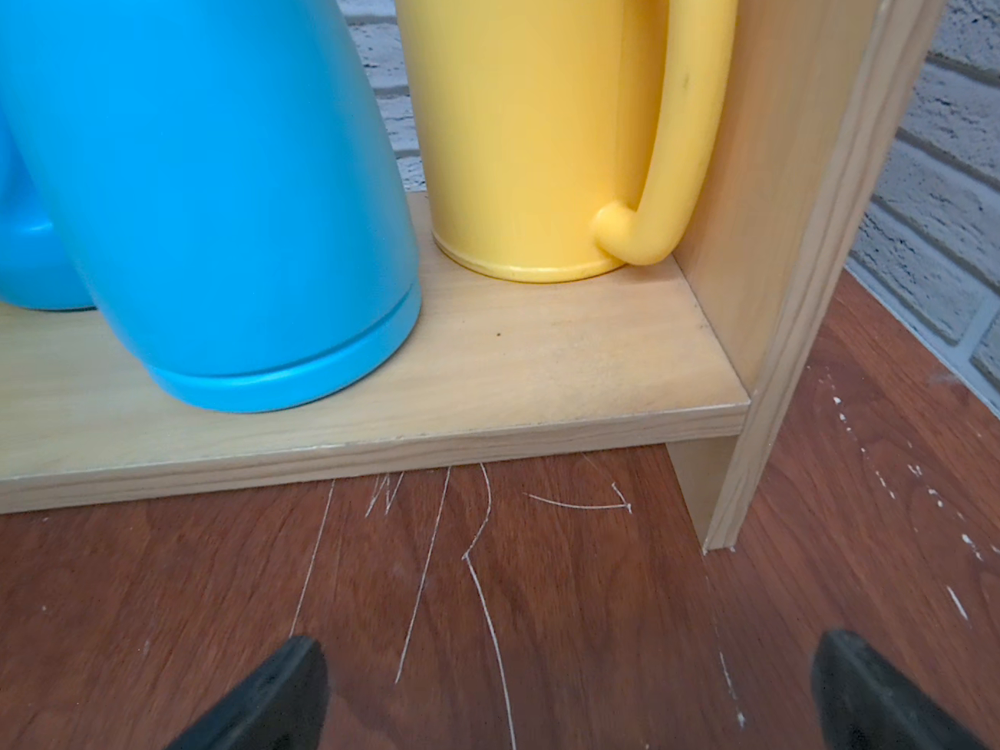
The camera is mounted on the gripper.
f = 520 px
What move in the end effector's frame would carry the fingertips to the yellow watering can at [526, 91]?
Left by 2 cm / up by 9 cm / forward by 11 cm.
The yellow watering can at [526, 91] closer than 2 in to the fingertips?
No.
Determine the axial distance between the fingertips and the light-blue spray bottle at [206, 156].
Around 6 cm.
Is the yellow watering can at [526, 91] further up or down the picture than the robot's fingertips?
Up.
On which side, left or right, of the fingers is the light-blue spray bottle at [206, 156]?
Left.
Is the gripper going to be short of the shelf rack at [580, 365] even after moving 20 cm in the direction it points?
No.
